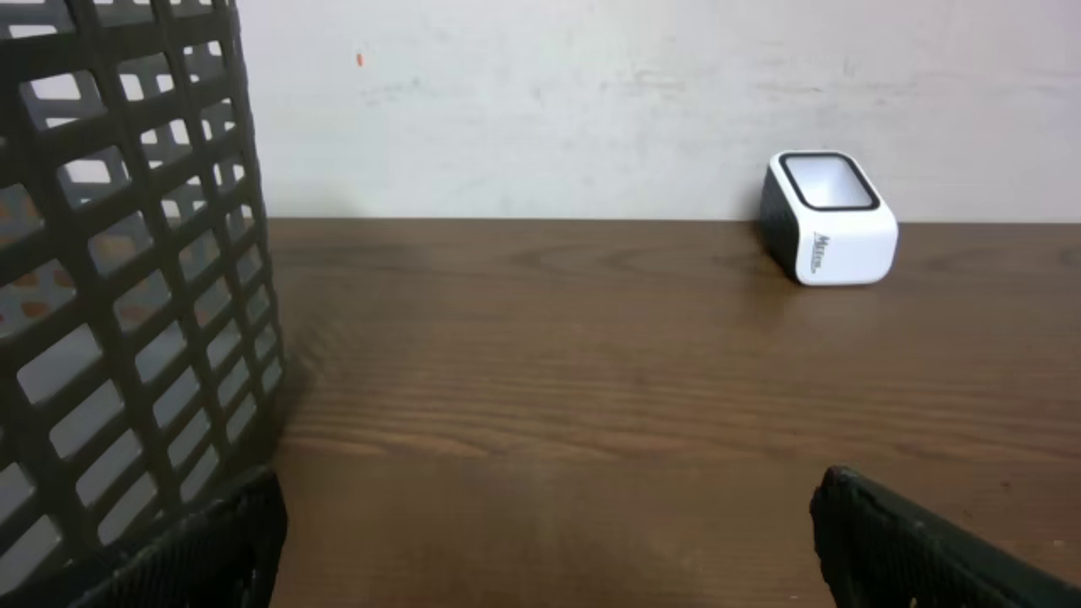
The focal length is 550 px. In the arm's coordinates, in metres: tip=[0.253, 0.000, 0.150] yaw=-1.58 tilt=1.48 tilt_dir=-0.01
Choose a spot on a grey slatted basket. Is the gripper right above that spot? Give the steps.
Grey slatted basket: pixel (141, 330)
Going straight down, the gripper lands: below the image
Error right in the image ≈ -0.142 m
Error up in the image ≈ 0.096 m
Image right, in the arm's axes = (cos(yaw), sin(yaw)) = (cos(-1.58), sin(-1.58)) = (-0.009, -1.000)
Image up, in the arm's axes = (-sin(yaw), cos(yaw)) = (1.000, -0.009)
Move = error right · image right + error up · image up = -0.142 · (-0.009, -1.000) + 0.096 · (1.000, -0.009) = (0.097, 0.141) m
Target = tip + move = (0.253, 0.000) + (0.097, 0.141) = (0.350, 0.141) m
Length of the move = √(0.097² + 0.141²) = 0.171 m
Lined up (within 0.02 m)? 0.171 ≥ 0.02, so no
